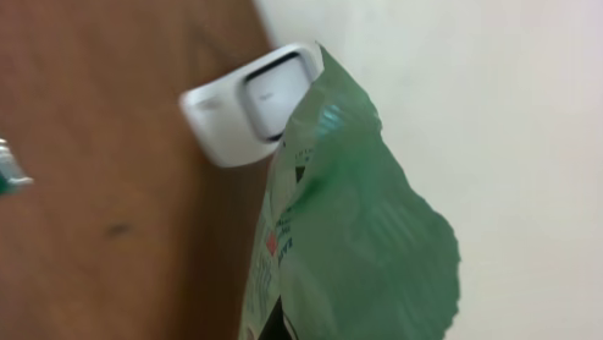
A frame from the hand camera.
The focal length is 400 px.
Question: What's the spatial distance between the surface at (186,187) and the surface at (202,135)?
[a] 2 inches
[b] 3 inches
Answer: [a] 2 inches

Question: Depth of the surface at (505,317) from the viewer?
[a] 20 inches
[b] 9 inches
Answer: [a] 20 inches

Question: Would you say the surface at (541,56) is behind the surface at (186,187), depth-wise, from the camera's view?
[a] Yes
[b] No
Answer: [b] No

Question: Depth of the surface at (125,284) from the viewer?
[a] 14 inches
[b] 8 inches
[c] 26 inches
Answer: [a] 14 inches

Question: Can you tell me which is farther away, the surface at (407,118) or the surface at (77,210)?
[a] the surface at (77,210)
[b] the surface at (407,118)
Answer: [b] the surface at (407,118)

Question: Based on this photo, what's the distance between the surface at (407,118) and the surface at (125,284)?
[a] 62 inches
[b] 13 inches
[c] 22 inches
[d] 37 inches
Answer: [b] 13 inches

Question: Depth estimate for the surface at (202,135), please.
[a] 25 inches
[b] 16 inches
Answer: [b] 16 inches

